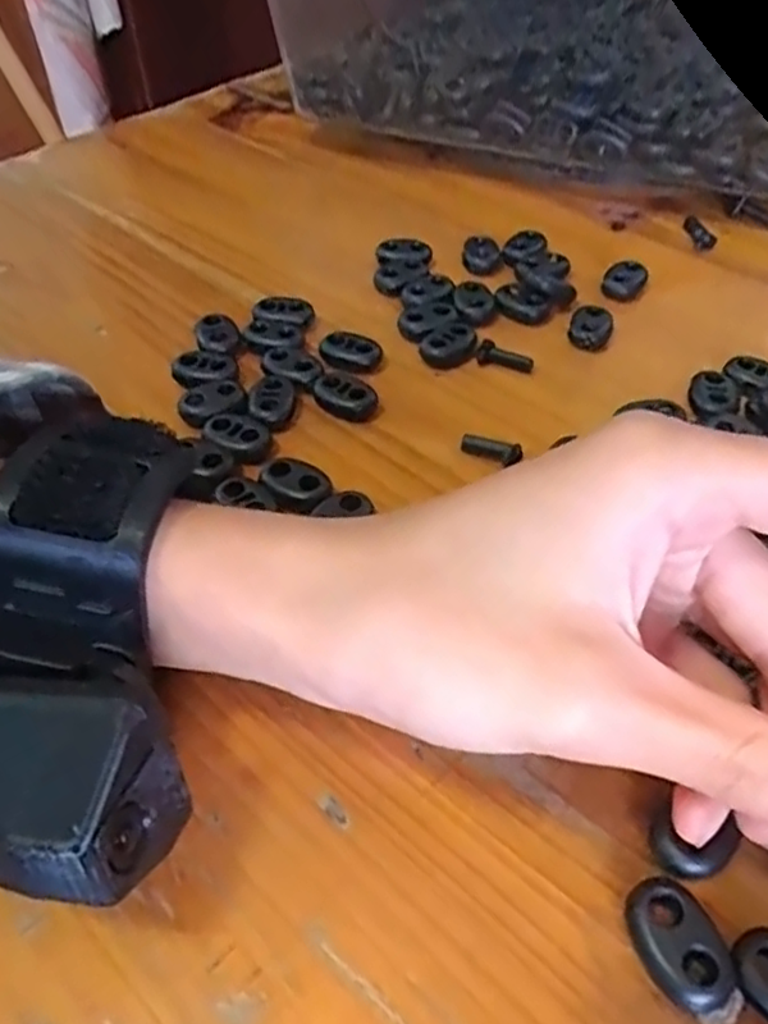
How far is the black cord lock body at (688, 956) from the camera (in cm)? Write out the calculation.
Edges: (641, 881), (717, 1011)
Actual size ≈ 2.8 cm
Apparent size = √((717 - 641)² + (1011 - 881)²) = 151 px
Focal length ≈ 790 px
Distance from the camera = focal length · actual size / apparent size = 790 · 2.8 / 151 = 14.6 cm
